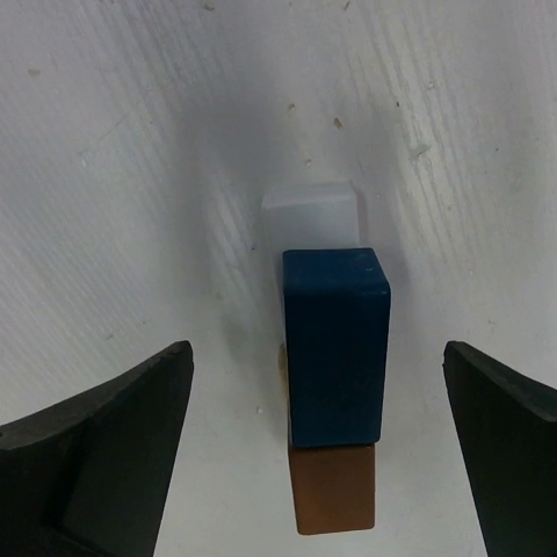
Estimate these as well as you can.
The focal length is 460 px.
1. Depth to the dark blue block seen at 337,346, please. [inches]
About 5.1 inches
2. Could you estimate how far the brown block seen at 334,505 is from the fingertips of the gripper (inches)?
About 2.3 inches
3. Side offset from my fingertips to the dark blue block seen at 337,346 (inches)?
Right by 0.2 inches
